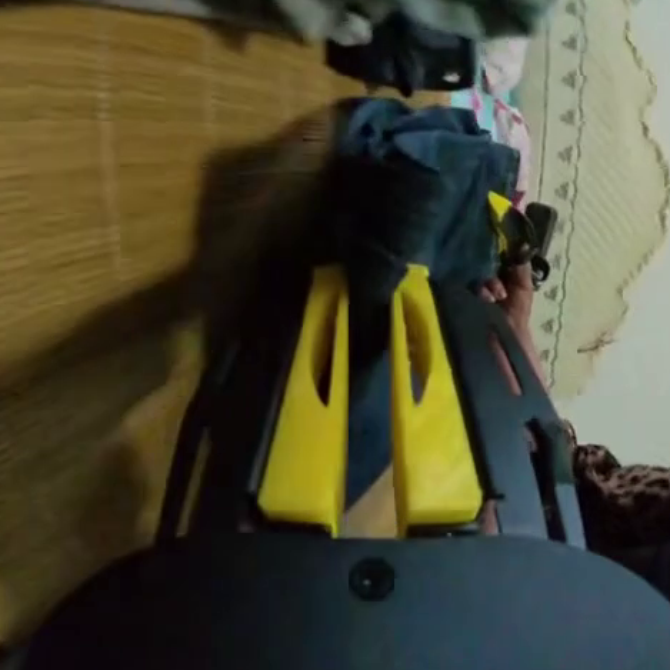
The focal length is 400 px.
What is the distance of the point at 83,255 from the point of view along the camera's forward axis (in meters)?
0.111

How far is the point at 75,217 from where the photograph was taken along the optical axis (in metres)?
0.105

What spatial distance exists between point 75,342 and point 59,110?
2.82 inches

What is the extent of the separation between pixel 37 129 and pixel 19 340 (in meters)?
0.061

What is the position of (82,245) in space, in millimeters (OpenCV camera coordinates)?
(-80, -26, 110)

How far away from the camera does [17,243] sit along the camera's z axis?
0.091m

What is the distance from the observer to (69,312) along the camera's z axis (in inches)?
4.40

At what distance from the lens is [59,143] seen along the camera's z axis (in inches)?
3.62

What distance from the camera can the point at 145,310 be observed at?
139 millimetres

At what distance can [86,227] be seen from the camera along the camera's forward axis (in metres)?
0.109

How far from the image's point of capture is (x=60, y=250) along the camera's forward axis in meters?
0.104

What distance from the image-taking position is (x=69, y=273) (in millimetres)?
109

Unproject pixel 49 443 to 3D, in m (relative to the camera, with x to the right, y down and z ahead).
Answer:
(-0.094, 0.039, 0.113)

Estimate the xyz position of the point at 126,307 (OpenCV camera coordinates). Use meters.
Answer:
(-0.074, -0.008, 0.131)
